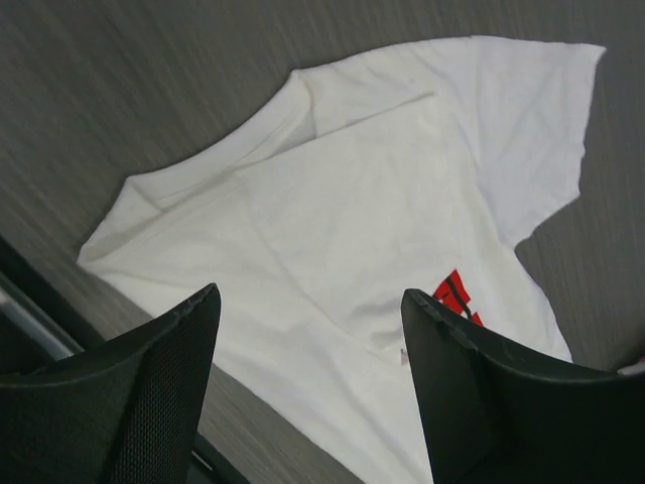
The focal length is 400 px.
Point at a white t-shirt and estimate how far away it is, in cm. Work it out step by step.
Location: (397, 168)
Endpoints: (254, 392), (521, 41)
Size in pixels = sqrt((521 - 254)^2 + (392 - 41)^2) = 441 px
True size ≈ 42.1 cm
Depth = focal length * true size / size in pixels = 400 * 42.1 / 441 = 38.2 cm
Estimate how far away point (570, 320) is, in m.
0.56
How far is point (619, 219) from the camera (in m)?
0.55
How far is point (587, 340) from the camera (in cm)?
59.0
